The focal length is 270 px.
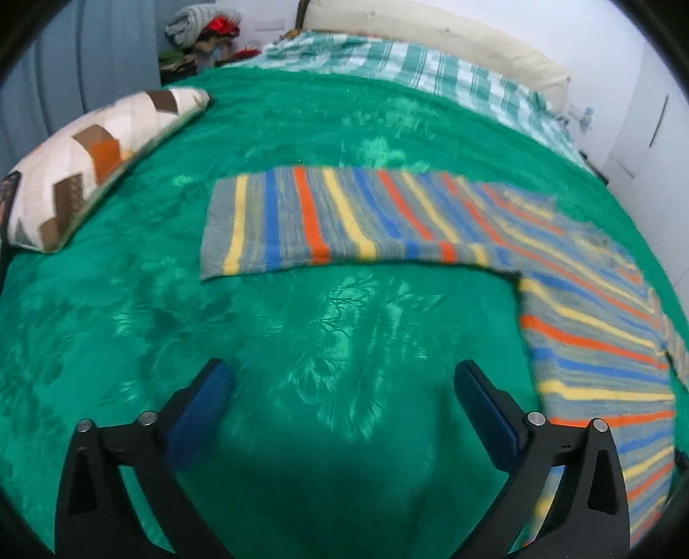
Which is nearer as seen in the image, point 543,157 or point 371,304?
point 371,304

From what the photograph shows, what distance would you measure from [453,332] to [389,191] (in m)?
0.140

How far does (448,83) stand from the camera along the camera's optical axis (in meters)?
0.869

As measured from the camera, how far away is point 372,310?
155 millimetres

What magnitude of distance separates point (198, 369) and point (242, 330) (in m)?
0.033

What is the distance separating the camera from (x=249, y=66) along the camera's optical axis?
2.529ft

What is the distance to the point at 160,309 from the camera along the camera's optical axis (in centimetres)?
13.4

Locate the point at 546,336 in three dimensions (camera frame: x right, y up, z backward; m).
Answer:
(0.157, -0.041, -0.154)

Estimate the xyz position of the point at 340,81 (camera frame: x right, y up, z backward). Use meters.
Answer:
(-0.001, 0.549, -0.573)

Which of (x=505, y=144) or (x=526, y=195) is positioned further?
(x=505, y=144)

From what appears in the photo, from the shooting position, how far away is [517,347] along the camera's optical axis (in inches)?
5.93

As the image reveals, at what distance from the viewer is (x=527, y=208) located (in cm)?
26.9

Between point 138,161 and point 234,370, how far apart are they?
0.948 ft

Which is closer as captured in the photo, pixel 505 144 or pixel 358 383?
pixel 358 383

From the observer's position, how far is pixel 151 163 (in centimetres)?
23.2

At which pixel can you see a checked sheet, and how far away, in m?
[409,64], 0.877 m

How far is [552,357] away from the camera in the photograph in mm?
145

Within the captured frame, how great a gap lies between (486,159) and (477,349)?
13.35 inches

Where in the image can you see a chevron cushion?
(86,163)
